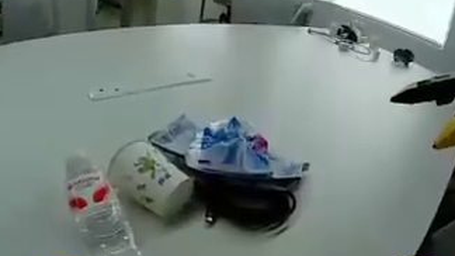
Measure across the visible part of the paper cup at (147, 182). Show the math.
True span ≈ 5.8 cm
Endpoints: (136, 200), (165, 156)
Span in pixels = √((165 - 136)² + (200 - 156)²) = 53 px
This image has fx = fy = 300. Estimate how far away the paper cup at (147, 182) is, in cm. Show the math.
Depth = focal length × true span / span in pixels = 300 × 5.8 / 53 = 32.8 cm
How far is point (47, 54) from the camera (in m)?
0.724
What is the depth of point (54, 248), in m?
0.248
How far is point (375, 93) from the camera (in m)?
0.886
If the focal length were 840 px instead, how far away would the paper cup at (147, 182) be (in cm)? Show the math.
Depth = focal length × true span / span in pixels = 840 × 5.8 / 53 = 91.9 cm
